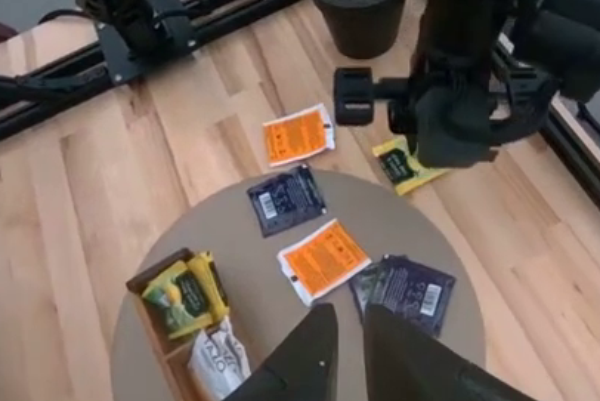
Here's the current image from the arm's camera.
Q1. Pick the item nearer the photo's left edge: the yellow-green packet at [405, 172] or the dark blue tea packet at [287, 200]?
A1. The dark blue tea packet.

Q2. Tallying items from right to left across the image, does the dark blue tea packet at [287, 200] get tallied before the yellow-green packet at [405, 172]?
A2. No.

